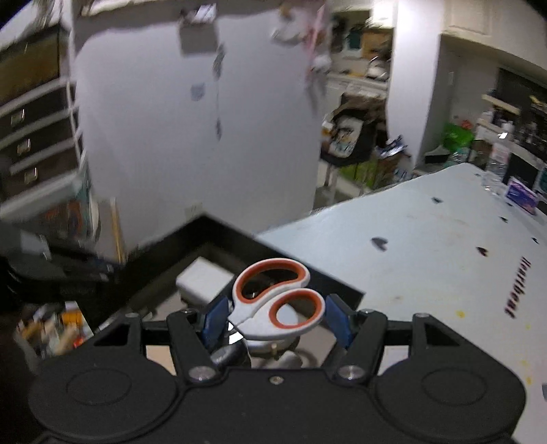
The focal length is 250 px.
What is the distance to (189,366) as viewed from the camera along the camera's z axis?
0.184 feet

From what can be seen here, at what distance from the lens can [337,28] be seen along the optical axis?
229.2 centimetres

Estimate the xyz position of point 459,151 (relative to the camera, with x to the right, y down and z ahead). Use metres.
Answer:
(1.424, -0.674, 1.561)

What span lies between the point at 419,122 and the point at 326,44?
115.5 cm

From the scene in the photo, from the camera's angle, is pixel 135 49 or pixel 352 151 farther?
pixel 352 151

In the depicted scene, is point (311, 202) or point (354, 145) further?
point (311, 202)

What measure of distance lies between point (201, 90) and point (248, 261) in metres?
0.854

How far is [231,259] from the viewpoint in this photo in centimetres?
28.8

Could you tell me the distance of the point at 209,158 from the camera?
1.023 meters

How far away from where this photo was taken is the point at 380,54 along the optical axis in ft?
6.005

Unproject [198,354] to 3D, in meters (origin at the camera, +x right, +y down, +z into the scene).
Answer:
(-0.022, 0.032, 0.063)

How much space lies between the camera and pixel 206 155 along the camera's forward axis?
1005 mm

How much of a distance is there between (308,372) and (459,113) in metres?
2.520

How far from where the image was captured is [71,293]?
0.133m

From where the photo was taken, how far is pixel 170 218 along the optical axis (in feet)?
3.512

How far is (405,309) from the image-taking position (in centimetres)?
26.7

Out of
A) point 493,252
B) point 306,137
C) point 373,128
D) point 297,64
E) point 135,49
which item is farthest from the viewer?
point 373,128

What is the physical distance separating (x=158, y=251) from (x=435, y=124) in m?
2.217

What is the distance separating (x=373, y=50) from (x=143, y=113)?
218.7 centimetres

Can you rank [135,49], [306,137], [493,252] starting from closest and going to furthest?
[493,252]
[135,49]
[306,137]

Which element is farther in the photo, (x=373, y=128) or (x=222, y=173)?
(x=373, y=128)

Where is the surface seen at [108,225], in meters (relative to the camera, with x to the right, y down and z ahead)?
(-0.562, -0.038, 0.703)

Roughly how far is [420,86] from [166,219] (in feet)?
6.556
